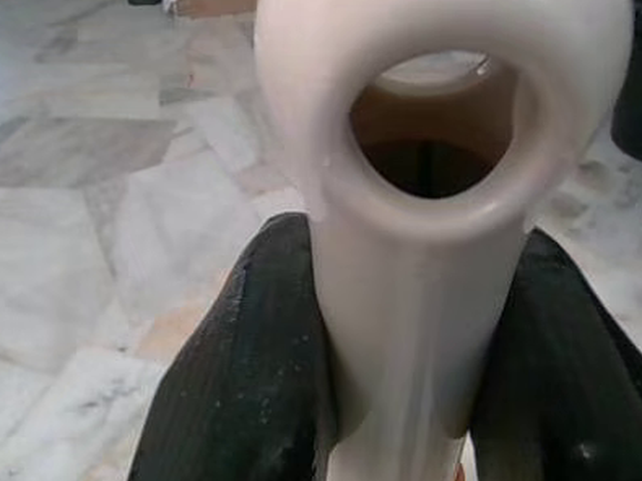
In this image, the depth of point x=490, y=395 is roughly 7 cm.
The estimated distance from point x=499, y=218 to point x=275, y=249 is 3 cm.
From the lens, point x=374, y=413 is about 8 cm away.
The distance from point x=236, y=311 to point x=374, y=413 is 2 cm.
